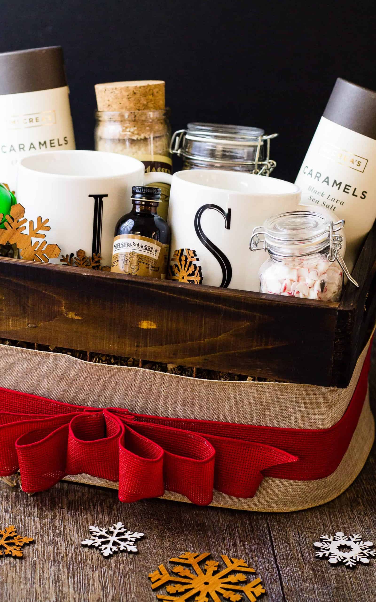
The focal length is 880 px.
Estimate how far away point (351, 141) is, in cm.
65.4
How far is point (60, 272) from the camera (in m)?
0.580
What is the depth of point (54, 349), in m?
0.612
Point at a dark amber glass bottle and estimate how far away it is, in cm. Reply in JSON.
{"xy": [142, 236], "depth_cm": 59.7}
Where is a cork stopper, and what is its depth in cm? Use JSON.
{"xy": [131, 96], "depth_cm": 70.4}
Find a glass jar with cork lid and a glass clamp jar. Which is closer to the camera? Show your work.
Glass jar with cork lid: pixel (136, 127), depth: about 70.6 cm
Glass clamp jar: pixel (302, 256), depth: about 57.7 cm
Comparison: 57.7 < 70.6
Closer: glass clamp jar
